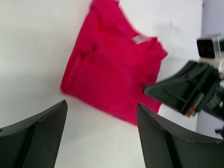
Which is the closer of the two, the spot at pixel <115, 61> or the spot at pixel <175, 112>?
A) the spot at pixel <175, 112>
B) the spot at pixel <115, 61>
B
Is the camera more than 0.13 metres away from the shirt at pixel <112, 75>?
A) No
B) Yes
B
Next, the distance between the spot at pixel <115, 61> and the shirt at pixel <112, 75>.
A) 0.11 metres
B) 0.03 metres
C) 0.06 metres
B
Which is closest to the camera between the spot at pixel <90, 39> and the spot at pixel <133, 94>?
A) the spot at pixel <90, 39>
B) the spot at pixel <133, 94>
A
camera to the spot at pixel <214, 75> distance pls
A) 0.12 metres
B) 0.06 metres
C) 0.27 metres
C
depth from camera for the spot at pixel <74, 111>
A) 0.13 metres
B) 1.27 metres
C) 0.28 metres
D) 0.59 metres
C
